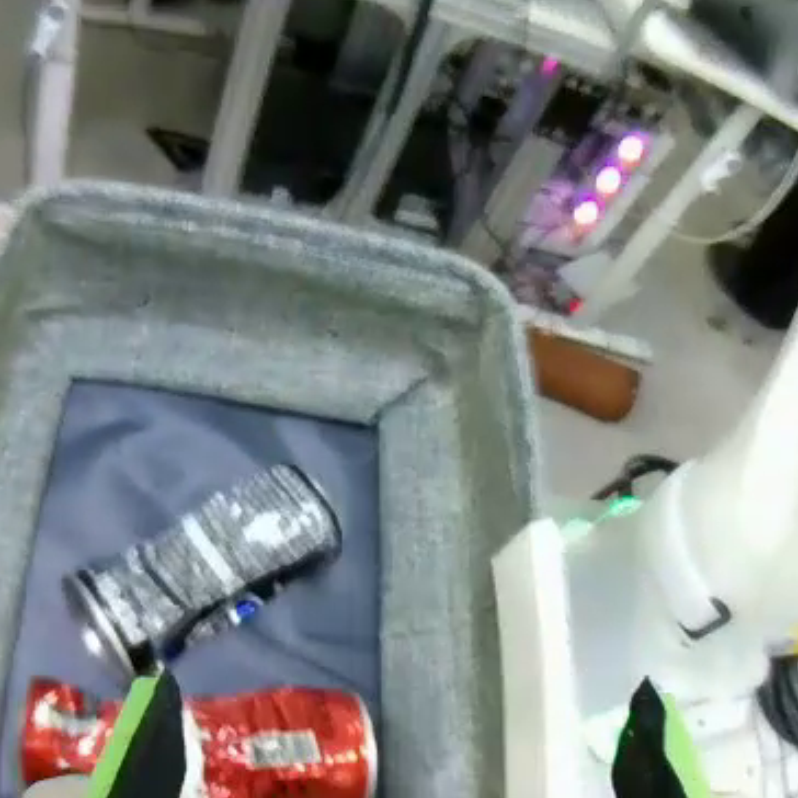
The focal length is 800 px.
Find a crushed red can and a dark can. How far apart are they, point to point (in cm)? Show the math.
Crushed red can: pixel (281, 757), depth ~ 27.9 cm
Dark can: pixel (194, 582), depth ~ 32.3 cm
Gap in the image plane ~ 7.2 cm
Depth gap = 32.3 - 27.9 = 4.4 cm
Straight-line distance = sqrt(gap in the image plane**2 + depth gap**2) = sqrt(7.2**2 + 4.4**2) = 8.4 cm
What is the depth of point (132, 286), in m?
0.35
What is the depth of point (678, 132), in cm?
141.0
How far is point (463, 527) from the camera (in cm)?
35.6
